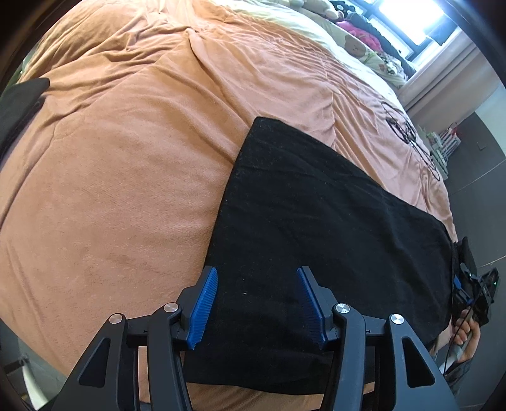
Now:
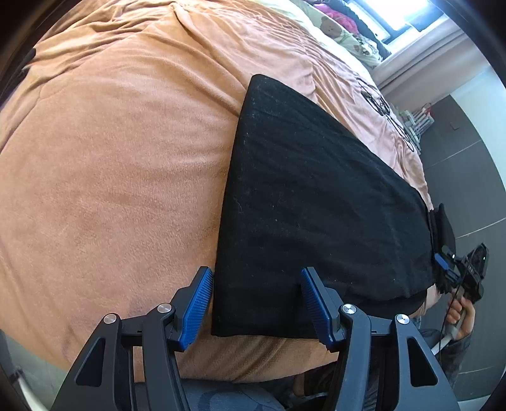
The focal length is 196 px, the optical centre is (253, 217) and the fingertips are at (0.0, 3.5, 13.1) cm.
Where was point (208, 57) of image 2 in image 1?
[215, 96]
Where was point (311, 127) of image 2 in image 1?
[312, 173]
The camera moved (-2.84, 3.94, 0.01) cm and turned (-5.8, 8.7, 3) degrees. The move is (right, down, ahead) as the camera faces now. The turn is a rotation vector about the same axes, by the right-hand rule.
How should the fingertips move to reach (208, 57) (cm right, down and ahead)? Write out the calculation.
Same point in image 1: (215, 96)
Lens distortion: too large to triangulate
Depth ≈ 19.1 cm
Right of the camera ≈ -6.1 cm
Down from the camera ≈ -21.6 cm
From the fingertips = (right, down, depth) - fingertips = (-6.1, -21.6, 19.1) - (0.0, 3.5, 13.1) = (-6.1, -25.1, 6.0) cm
Between the fingers? no
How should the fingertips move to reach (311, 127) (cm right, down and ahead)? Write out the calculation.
Same point in image 1: (312, 173)
Lens distortion: too large to triangulate
Depth ≈ 20.2 cm
Right of the camera ≈ 6.8 cm
Down from the camera ≈ -10.5 cm
From the fingertips = (right, down, depth) - fingertips = (6.8, -10.5, 20.2) - (0.0, 3.5, 13.1) = (6.8, -14.0, 7.1) cm
Between the fingers? no
